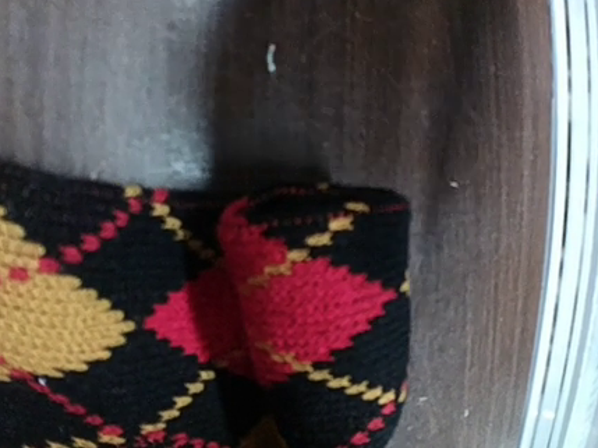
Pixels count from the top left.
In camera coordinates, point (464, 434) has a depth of 15.5 cm.
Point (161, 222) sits 7.1 cm from the camera.
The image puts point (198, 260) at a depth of 7.5 cm.
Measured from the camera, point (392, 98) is 10.6 cm away.
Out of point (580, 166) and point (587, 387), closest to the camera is point (580, 166).
